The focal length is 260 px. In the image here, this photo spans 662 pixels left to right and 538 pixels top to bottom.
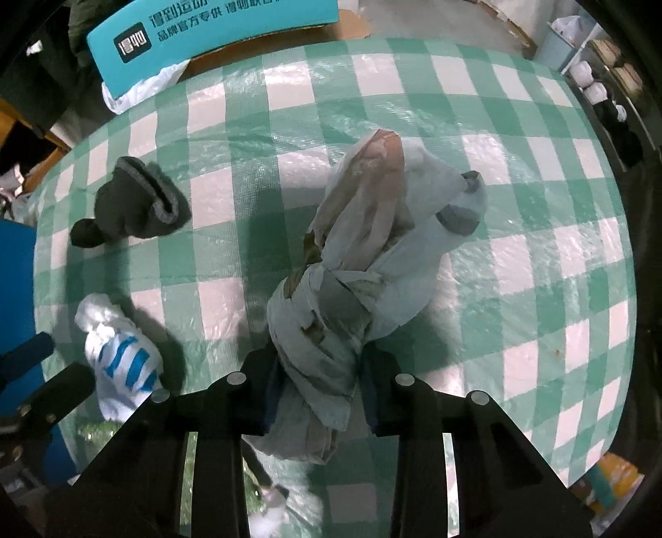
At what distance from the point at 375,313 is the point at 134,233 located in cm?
14.4

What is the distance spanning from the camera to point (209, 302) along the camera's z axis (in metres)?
0.14

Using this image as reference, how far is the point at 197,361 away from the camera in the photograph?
13.8cm

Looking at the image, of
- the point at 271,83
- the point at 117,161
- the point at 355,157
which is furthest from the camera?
the point at 271,83

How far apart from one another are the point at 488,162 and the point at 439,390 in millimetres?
145

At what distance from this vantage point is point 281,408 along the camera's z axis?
9.2 centimetres

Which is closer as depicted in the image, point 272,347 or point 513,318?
point 272,347

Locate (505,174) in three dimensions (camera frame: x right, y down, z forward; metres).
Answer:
(0.123, -0.062, 0.128)

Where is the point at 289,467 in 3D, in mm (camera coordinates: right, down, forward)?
(-19, 124, 122)

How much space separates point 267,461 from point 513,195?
0.23 metres

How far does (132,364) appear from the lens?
0.10 meters

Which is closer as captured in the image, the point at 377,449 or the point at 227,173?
the point at 377,449

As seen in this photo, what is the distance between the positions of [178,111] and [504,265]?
0.807 feet

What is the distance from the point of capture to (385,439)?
122 mm

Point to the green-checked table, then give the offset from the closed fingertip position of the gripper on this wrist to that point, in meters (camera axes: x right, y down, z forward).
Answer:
(538, 289), offset (0.140, -0.022, -0.009)

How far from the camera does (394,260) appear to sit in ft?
0.26

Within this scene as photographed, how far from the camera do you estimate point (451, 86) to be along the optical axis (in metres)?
0.13

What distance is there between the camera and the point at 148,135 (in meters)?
0.14
